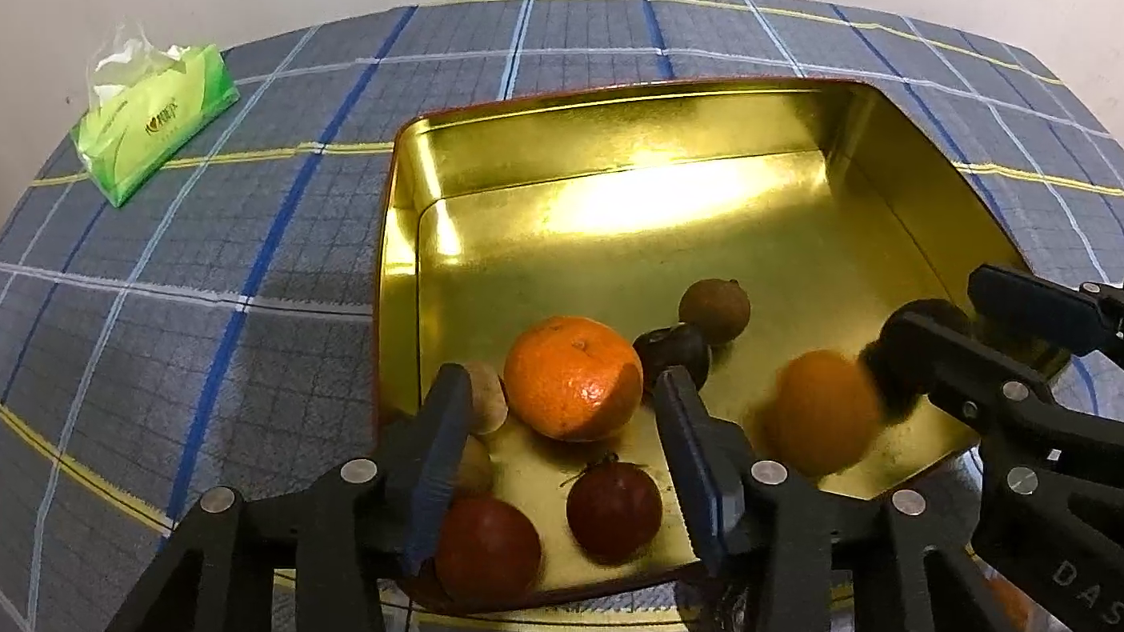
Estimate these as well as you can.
### If the image were flipped so that left becomes right, which side of the green tissue pack would the dark fruit at x=614, y=503 be on, left or right?
Left

### If this photo were flipped upside down, would the dark fruit at x=614, y=503 appear above the orange at x=574, y=380?
Yes

### If the dark fruit at x=614, y=503 were perfectly sharp in this shot, would any blur on the green tissue pack come from it being behind the focus or in front of the focus?
Behind the focus

### From the camera's view, which side of the green tissue pack should you push, right or left, to slide it toward the dark fruit at x=614, y=503?
Left

